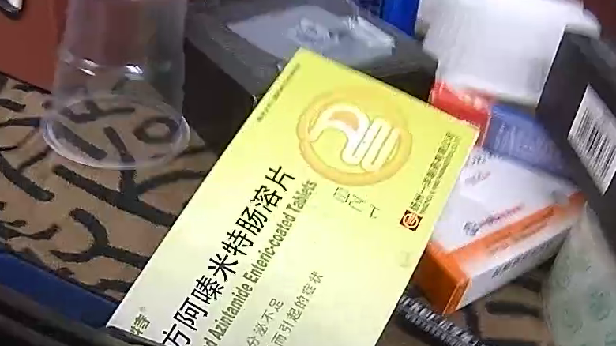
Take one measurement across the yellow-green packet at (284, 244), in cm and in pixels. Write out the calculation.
Physical span ≈ 6.5 cm
Edge pixels: (196, 192), (393, 308)
Apparent span = √((393 − 196)² + (308 − 192)²) = 229 px
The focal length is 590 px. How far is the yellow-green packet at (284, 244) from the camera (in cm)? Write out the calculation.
Distance = focal length × physical span ÷ apparent span = 590 × 6.5 ÷ 229 = 16.7 cm
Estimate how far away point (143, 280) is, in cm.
16.3
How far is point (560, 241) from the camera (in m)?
0.218
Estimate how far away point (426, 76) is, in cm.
25.1
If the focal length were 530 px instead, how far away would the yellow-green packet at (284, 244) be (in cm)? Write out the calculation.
Distance = focal length × physical span ÷ apparent span = 530 × 6.5 ÷ 229 = 15.0 cm
